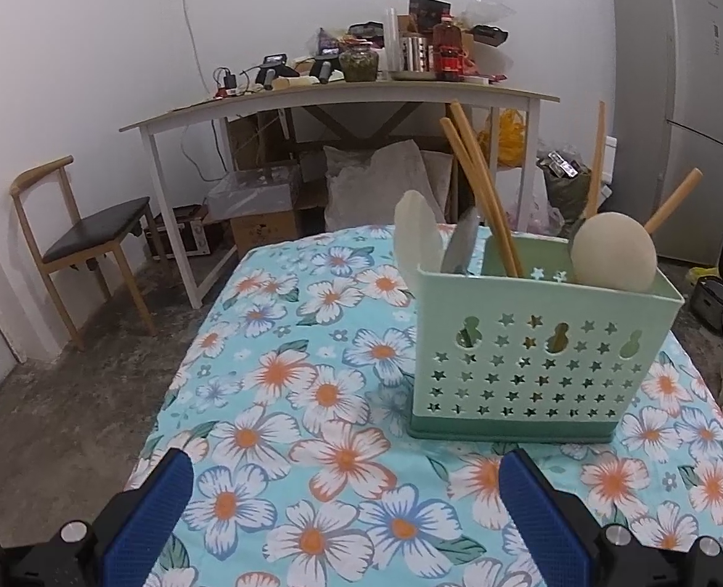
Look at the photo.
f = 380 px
The surface at (x=82, y=349) lies at roughly 44 inches from the camera.
From the look of it, the surface at (x=113, y=300) is 55 inches from the camera.
Out of the surface at (x=178, y=86) and the surface at (x=452, y=422), closest to the camera is the surface at (x=452, y=422).
Of the two, the surface at (x=235, y=307) and the surface at (x=198, y=554), the one nearest the camera is the surface at (x=198, y=554).
